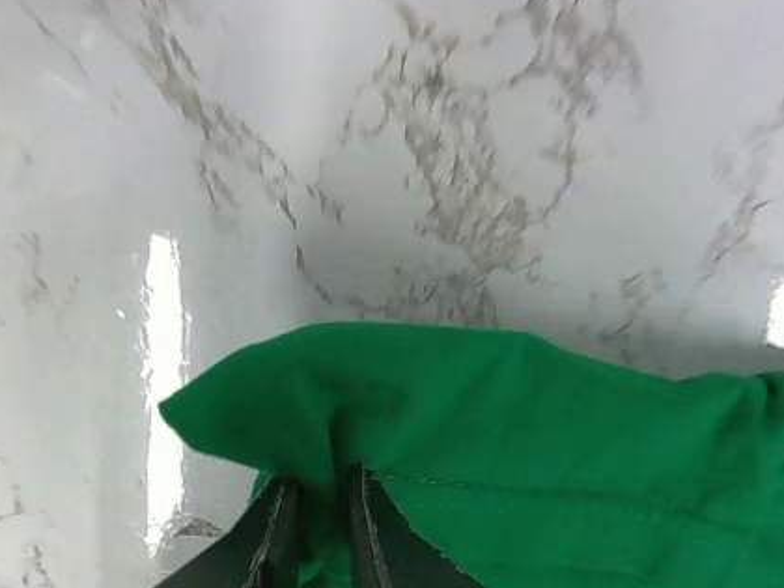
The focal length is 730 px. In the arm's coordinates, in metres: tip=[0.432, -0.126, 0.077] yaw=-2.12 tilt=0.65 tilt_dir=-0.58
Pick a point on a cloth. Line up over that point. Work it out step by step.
Cloth: at (607, 495)
Spot straight below the gripper: (319, 440)
Gap right in the image: about 0.079 m
Gap up in the image: about -0.021 m
Image right, in the arm's axes = (cos(yaw), sin(yaw)) = (cos(-2.12), sin(-2.12)) = (-0.522, -0.853)
Image up, in the arm's axes = (-sin(yaw), cos(yaw)) = (0.853, -0.522)
Move = gap right * image right + gap up * image up = 0.079 * (-0.522, -0.853) + (-0.021) * (0.853, -0.522) = (-0.059, -0.056) m
New position = tip + move = (0.432, -0.126) + (-0.059, -0.056) = (0.373, -0.182) m
Length of the move = sqrt((-0.059)^2 + (-0.056)^2) = 0.081 m
Lined up before the move (within 0.02 m)? 0.081 >= 0.02, so no
